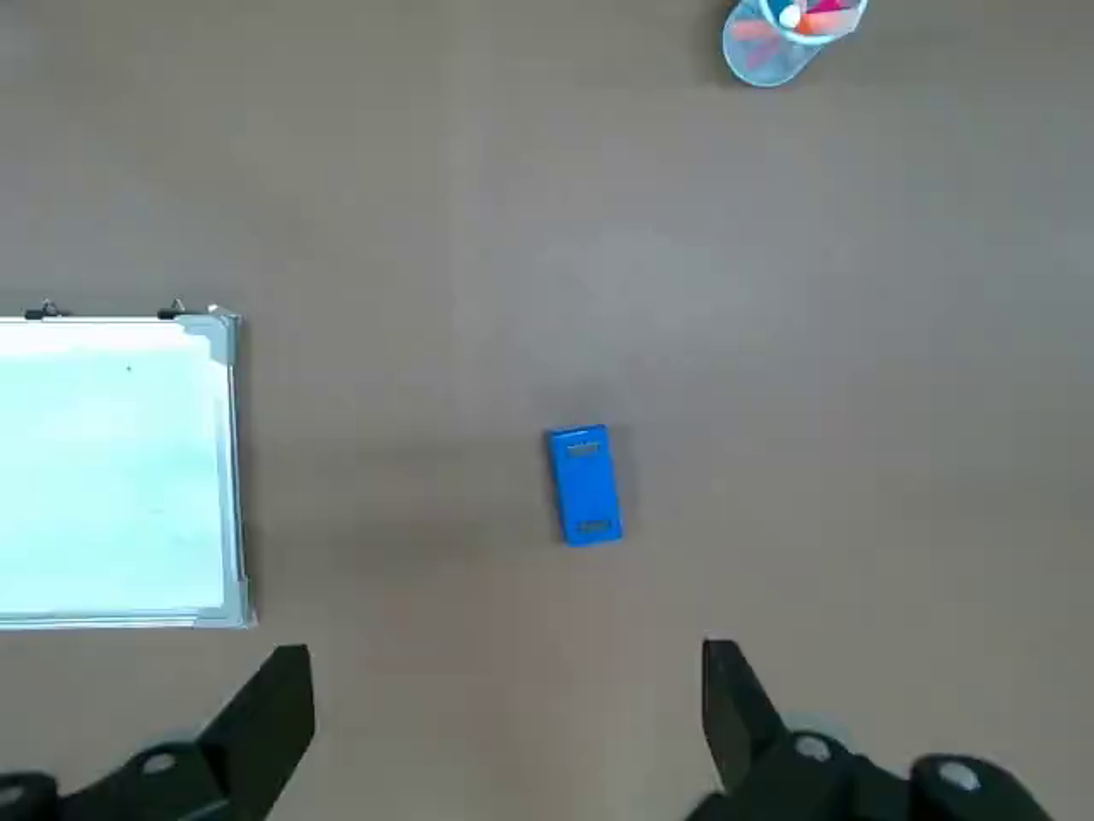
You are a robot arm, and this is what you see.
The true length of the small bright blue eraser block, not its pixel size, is 10.8cm.
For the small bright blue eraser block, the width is 5.3cm.
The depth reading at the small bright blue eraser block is 60.5cm.
